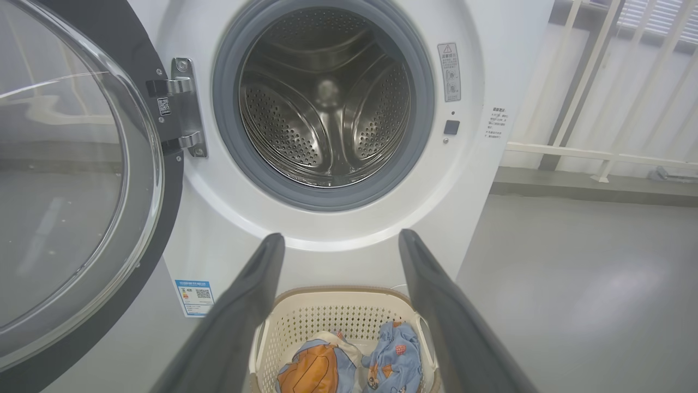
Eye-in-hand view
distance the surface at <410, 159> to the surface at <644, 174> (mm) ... 2037
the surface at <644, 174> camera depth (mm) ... 1565
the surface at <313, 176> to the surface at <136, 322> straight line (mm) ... 531
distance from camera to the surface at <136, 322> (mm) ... 593
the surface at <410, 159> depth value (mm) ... 461
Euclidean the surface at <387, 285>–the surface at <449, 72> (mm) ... 417
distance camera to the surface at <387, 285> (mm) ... 582
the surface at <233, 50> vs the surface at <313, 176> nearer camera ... surface at <233, 50>
